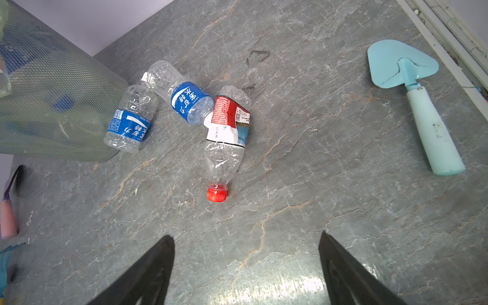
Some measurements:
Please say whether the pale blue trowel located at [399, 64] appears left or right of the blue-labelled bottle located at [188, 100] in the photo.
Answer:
right
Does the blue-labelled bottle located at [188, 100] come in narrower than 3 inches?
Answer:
yes
